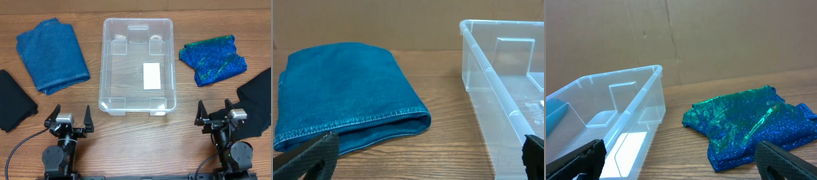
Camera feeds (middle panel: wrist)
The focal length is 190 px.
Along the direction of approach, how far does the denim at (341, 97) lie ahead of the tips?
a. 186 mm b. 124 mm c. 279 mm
a
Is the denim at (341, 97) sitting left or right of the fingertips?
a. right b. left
b
